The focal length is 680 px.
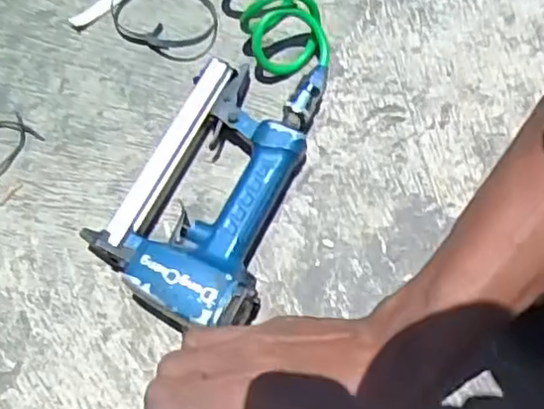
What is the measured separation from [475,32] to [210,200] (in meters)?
0.268

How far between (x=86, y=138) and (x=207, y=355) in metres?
0.278

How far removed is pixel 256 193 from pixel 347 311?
11.4cm

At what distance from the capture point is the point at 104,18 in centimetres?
59.7

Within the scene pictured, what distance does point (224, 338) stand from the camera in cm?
36.9

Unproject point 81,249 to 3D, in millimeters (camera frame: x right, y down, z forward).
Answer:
(-152, 36, 543)

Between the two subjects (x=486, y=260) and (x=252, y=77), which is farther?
(x=252, y=77)

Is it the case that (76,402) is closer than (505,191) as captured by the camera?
No

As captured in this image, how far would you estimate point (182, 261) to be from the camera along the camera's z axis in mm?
493

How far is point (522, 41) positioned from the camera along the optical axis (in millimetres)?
579

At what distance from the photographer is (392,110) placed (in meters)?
0.568

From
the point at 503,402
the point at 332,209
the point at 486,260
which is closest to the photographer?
the point at 486,260

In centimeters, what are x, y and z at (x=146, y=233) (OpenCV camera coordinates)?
(-9.8, 2.3, 53.1)

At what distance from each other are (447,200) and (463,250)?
22.0cm

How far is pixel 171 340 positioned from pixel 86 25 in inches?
11.24

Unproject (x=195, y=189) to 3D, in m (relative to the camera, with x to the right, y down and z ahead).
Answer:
(-0.062, -0.013, 0.555)

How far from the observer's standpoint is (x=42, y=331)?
1.723 feet

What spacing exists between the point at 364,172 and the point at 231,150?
0.110m

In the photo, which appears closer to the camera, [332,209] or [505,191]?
[505,191]

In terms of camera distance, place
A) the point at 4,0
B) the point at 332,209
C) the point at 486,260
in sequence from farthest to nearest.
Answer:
1. the point at 4,0
2. the point at 332,209
3. the point at 486,260

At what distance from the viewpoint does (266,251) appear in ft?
1.769

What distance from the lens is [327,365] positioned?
1.090 feet

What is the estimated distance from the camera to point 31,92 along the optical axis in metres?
0.584
